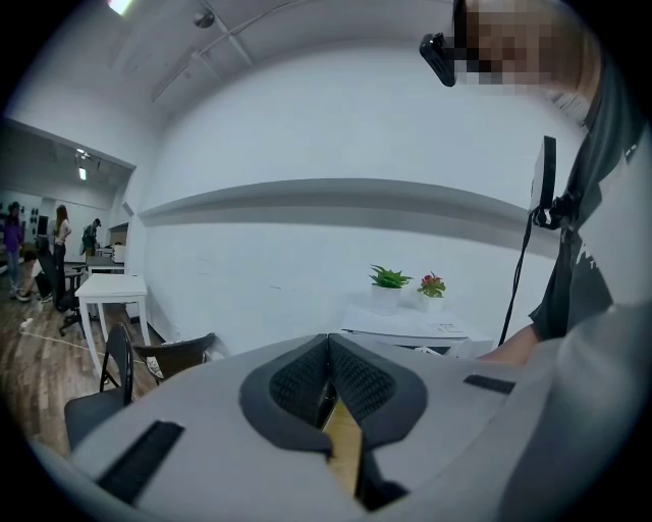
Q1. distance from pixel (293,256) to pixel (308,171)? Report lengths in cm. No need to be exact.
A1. around 40 centimeters

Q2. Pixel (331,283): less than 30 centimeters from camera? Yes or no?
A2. no

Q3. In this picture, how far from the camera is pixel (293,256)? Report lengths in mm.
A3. around 756 millimeters

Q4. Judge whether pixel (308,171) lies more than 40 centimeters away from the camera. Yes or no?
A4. yes

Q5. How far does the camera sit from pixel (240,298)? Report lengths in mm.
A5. around 822 millimeters

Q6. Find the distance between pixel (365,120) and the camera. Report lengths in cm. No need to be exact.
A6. around 52 centimeters

